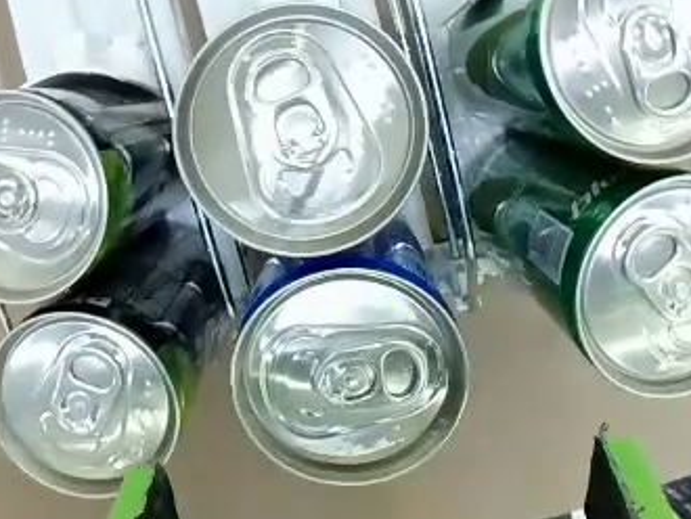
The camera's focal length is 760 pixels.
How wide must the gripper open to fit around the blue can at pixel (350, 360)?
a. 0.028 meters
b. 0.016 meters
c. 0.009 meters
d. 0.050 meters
d.
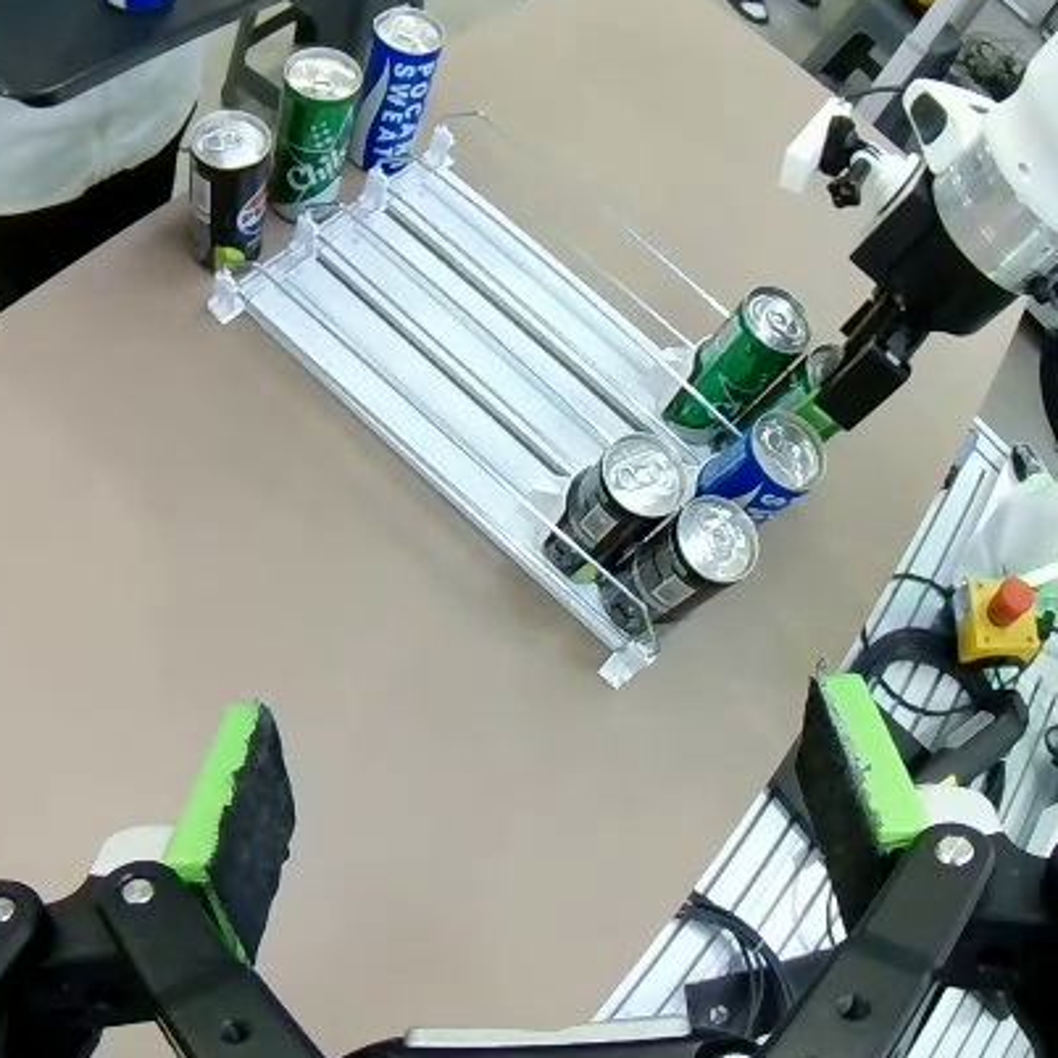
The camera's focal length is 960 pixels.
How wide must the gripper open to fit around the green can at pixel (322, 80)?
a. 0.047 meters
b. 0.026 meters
a.
